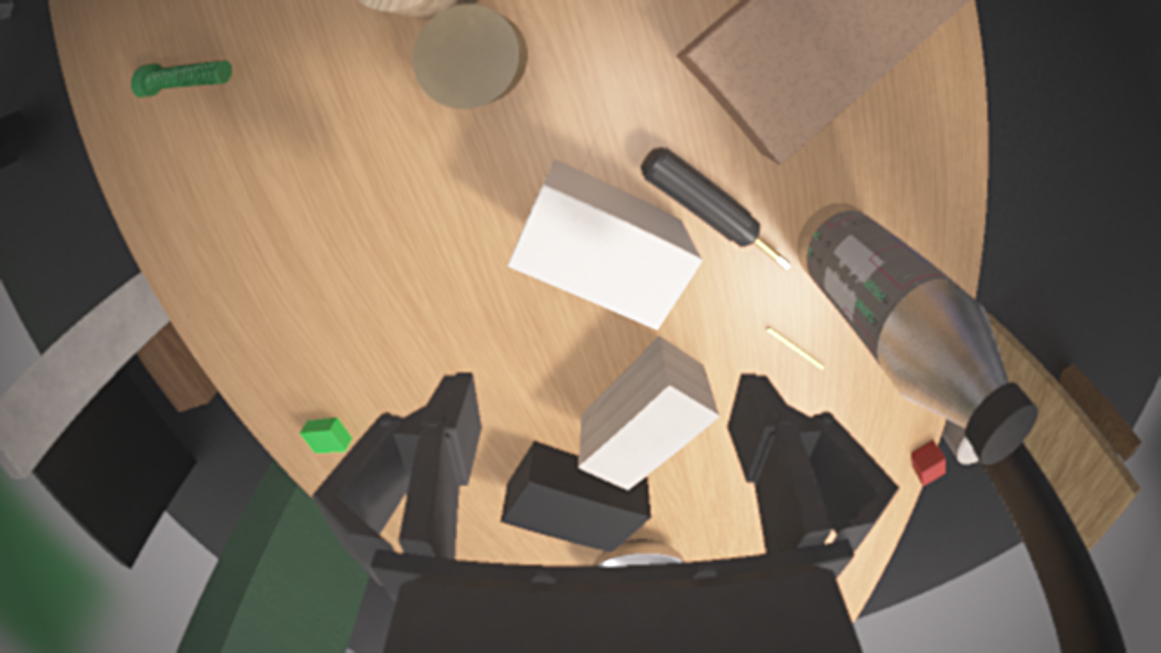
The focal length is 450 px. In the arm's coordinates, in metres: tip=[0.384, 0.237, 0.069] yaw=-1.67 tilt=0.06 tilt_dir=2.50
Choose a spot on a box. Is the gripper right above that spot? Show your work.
Box: pixel (804, 60)
Going straight down, the gripper lands at: (604, 299)
Error right in the image ≈ 0.093 m
Error up in the image ≈ 0.119 m
Image right, in the arm's axes = (cos(yaw), sin(yaw)) = (cos(-1.67), sin(-1.67)) = (-0.099, -0.995)
Image up, in the arm's axes = (-sin(yaw), cos(yaw)) = (0.995, -0.099)
Move = error right × image right + error up × image up = 0.093 × (-0.099, -0.995) + 0.119 × (0.995, -0.099) = (0.109, -0.104) m
Goal = tip + move = (0.384, 0.237) + (0.109, -0.104) = (0.493, 0.133) m
Length of the move = √(0.109² + (-0.104)²) = 0.151 m
Lined up (within 0.02 m)? 0.151 ≥ 0.02, so no
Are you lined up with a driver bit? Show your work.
Driver bit: pixel (793, 347)
Going straight down, the gripper lands at: (604, 299)
Error right in the image ≈ 0.137 m
Error up in the image ≈ -0.065 m
Image right, in the arm's axes = (cos(yaw), sin(yaw)) = (cos(-1.67), sin(-1.67)) = (-0.099, -0.995)
Image up, in the arm's axes = (-sin(yaw), cos(yaw)) = (0.995, -0.099)
Move = error right × image right + error up × image up = 0.137 × (-0.099, -0.995) + (-0.065) × (0.995, -0.099) = (-0.078, -0.130) m
Goal = tip + move = (0.384, 0.237) + (-0.078, -0.130) = (0.306, 0.107) m
Length of the move = √((-0.078)² + (-0.130)²) = 0.152 m
Lined up (within 0.02 m)? 0.152 ≥ 0.02, so no
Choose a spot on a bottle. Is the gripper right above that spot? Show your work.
Bottle: pixel (917, 327)
Going straight down, the gripper lands at: (604, 299)
Error right in the image ≈ 0.124 m
Error up in the image ≈ 0.026 m, ignoring height (the point only appears below the landing spot because of the viewpoint)
Image right, in the arm's axes = (cos(yaw), sin(yaw)) = (cos(-1.67), sin(-1.67)) = (-0.099, -0.995)
Image up, in the arm's axes = (-sin(yaw), cos(yaw)) = (0.995, -0.099)
Move = error right × image right + error up × image up = 0.124 × (-0.099, -0.995) + 0.026 × (0.995, -0.099) = (0.014, -0.126) m
Goal = tip + move = (0.384, 0.237) + (0.014, -0.126) = (0.398, 0.111) m
Length of the move = √(0.014² + (-0.126)²) = 0.127 m
Lined up (within 0.02 m)? 0.127 ≥ 0.02, so no
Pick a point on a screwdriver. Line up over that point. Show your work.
Screwdriver: pixel (704, 200)
Going straight down, the gripper lands at: (604, 299)
Error right in the image ≈ 0.052 m
Error up in the image ≈ 0.039 m
Image right, in the arm's axes = (cos(yaw), sin(yaw)) = (cos(-1.67), sin(-1.67)) = (-0.099, -0.995)
Image up, in the arm's axes = (-sin(yaw), cos(yaw)) = (0.995, -0.099)
Move = error right × image right + error up × image up = 0.052 × (-0.099, -0.995) + 0.039 × (0.995, -0.099) = (0.034, -0.056) m
Goal = tip + move = (0.384, 0.237) + (0.034, -0.056) = (0.418, 0.181) m
Length of the move = √(0.034² + (-0.056)²) = 0.066 m
Lined up already (within 0.02 m)? 0.066 ≥ 0.02, so no
